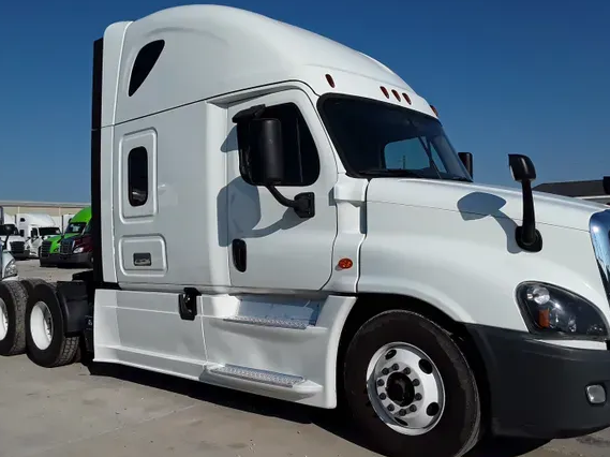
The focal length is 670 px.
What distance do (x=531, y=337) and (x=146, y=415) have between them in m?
3.32

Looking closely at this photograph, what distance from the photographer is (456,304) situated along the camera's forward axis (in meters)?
4.07

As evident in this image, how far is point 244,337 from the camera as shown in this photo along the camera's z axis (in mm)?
5280

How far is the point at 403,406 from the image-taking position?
171 inches

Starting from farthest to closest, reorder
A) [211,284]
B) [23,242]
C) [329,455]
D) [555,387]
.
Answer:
[23,242]
[211,284]
[329,455]
[555,387]

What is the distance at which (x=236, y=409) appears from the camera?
19.0ft

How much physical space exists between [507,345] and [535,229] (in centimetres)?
71

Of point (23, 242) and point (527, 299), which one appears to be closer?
point (527, 299)

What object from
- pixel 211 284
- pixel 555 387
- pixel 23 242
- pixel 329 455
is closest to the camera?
pixel 555 387

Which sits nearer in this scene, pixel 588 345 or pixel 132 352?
pixel 588 345

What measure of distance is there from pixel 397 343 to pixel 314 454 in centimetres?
102

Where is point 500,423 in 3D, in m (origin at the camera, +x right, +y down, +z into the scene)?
(1.18, 1.17, 4.02)

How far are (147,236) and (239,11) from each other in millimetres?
2142

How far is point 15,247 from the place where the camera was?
114 feet

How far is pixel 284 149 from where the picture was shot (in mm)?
5083

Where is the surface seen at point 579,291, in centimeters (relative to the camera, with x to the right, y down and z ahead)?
(159, 36, 387)

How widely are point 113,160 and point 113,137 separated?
0.72ft

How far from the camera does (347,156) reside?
483 centimetres

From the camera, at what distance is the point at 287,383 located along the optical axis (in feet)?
15.9

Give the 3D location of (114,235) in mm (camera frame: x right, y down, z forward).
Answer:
(-1842, 67, 6493)

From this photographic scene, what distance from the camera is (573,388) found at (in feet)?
12.4

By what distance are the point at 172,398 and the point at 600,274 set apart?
156 inches

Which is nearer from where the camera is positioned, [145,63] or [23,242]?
[145,63]
